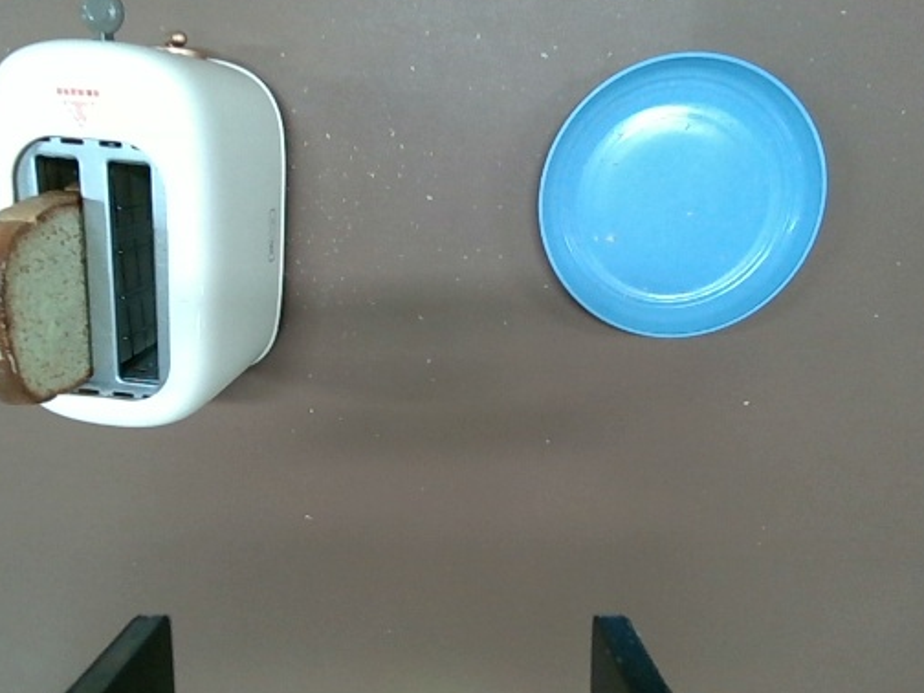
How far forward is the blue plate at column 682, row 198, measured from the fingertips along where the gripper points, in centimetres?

Approximately 36.6 cm.

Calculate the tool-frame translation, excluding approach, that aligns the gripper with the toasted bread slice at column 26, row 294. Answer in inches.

You'd move 7.6 in to the left and 3.1 in up.

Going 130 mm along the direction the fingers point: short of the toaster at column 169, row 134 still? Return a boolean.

True

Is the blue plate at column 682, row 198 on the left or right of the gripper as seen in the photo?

Right!

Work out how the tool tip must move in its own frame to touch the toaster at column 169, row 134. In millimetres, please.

The hand-frame displacement from the fingertips to the toaster at column 169, row 134 is 130 mm to the left, 164 mm up and 229 mm forward.

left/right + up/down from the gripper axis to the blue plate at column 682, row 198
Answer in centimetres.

To line the gripper up with the blue plate at column 682, row 198 in its own frame, it should move 19.4 cm to the right and 14.9 cm up.

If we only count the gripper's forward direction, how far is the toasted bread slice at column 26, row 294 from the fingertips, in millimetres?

Roughly 198 mm.

